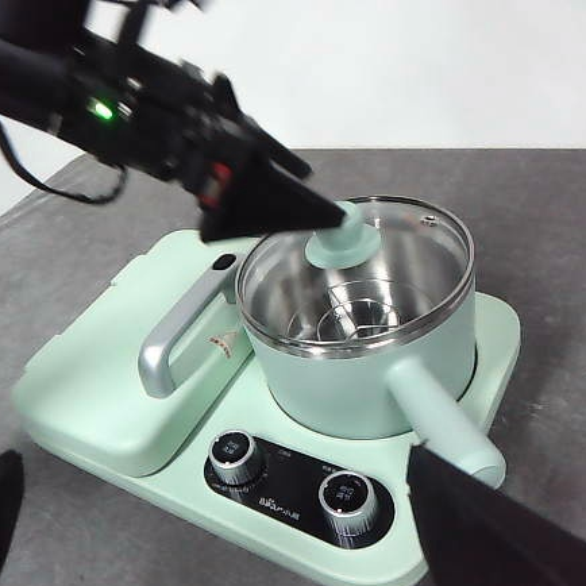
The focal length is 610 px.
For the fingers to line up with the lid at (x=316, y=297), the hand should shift 2.9 inches to the right.
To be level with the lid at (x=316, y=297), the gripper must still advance 12.3 inches.
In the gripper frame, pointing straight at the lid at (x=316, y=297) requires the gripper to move down.
